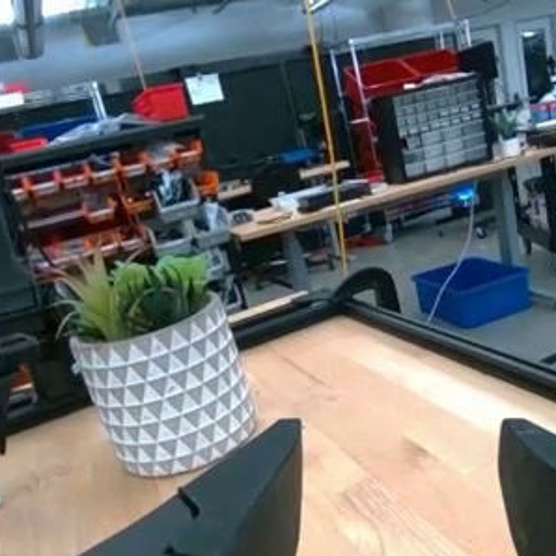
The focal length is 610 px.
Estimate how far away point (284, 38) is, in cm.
461.1
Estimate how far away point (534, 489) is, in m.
0.089
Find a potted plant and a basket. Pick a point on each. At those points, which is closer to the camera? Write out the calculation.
Potted plant: at (153, 338), depth ≈ 46.0 cm
Basket: at (489, 295), depth ≈ 279.5 cm
Compare the depths: 46.0 < 279.5
Closer to the camera: potted plant
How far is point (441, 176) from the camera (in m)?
2.592
